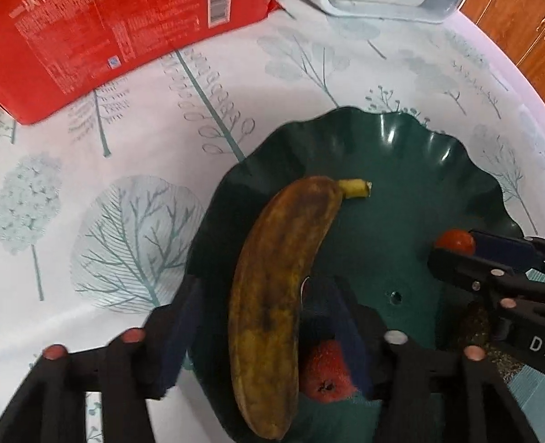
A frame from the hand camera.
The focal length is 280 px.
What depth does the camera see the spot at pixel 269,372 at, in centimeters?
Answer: 10.7 cm.
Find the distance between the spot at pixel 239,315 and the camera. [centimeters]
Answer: 11.7 cm.
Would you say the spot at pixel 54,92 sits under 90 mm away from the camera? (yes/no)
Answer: No.
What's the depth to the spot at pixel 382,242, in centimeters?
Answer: 16.5 cm.
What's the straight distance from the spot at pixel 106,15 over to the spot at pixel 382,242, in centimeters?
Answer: 24.5 cm.
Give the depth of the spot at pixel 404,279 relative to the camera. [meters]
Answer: 0.159 m.
